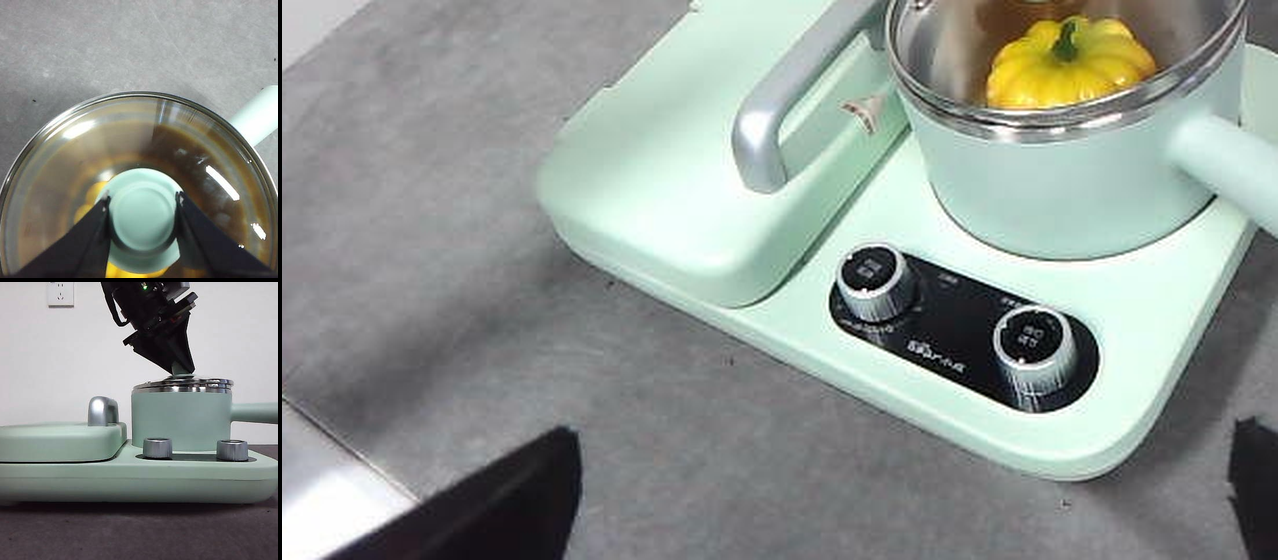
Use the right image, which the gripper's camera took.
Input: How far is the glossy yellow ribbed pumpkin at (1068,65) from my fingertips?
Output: About 13.3 in straight-line.
